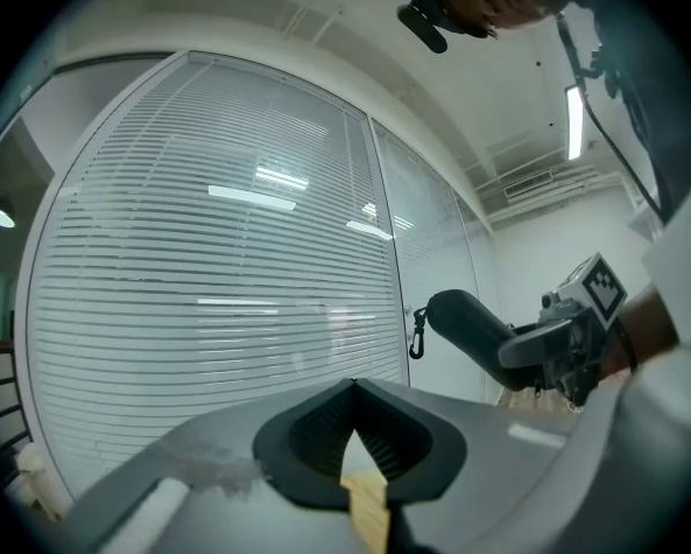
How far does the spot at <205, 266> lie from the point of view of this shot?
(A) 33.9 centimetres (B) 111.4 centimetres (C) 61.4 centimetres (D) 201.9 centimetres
A
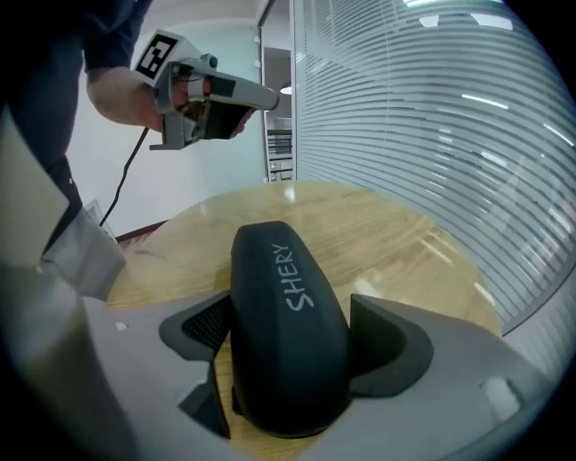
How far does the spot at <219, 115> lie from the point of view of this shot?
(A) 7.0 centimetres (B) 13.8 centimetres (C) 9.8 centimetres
B
